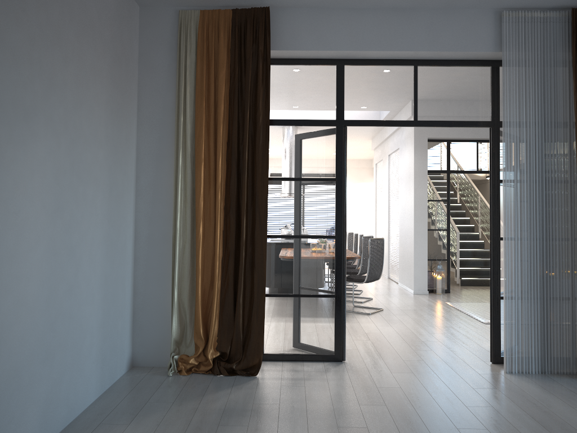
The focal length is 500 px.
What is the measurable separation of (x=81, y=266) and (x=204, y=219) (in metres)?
1.19

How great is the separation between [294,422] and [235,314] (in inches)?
47.6

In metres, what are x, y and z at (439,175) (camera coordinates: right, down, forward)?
(2.67, -0.49, 8.84)

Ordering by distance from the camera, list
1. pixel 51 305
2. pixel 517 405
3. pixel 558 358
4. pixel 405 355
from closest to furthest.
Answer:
1. pixel 51 305
2. pixel 517 405
3. pixel 558 358
4. pixel 405 355

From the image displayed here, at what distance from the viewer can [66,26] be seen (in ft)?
9.67

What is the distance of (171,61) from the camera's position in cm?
430

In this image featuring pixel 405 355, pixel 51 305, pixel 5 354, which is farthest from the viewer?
pixel 405 355

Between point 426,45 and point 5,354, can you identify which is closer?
point 5,354

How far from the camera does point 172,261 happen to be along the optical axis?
4.17 metres

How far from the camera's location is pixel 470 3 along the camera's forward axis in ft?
13.8

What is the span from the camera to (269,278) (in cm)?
445

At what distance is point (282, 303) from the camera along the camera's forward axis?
444 centimetres

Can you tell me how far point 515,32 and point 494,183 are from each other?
1293mm

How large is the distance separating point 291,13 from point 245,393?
122 inches

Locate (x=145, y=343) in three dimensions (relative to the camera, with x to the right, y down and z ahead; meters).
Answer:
(-1.21, 1.18, 4.22)

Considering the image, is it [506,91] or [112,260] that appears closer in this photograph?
[112,260]

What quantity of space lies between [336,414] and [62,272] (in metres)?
1.91

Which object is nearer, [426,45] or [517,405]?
[517,405]

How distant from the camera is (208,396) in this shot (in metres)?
3.52

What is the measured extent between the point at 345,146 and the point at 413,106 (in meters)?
0.71

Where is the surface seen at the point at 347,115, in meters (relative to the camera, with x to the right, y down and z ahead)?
(0.53, -0.79, 4.49)

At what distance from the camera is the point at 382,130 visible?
11.5 meters

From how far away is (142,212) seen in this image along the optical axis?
4.26m
